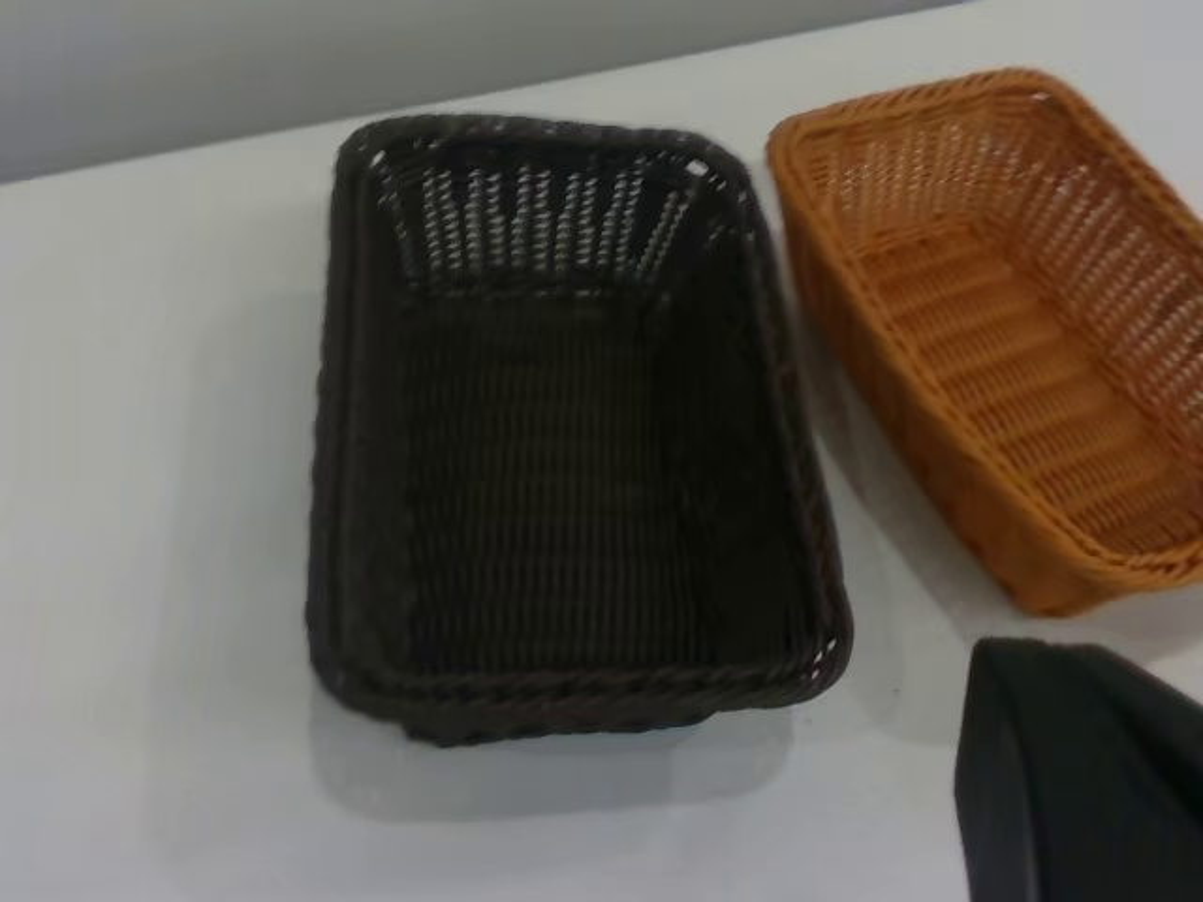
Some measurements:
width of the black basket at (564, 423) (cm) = 20.2
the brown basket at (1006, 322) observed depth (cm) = 65.7
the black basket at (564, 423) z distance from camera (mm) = 580
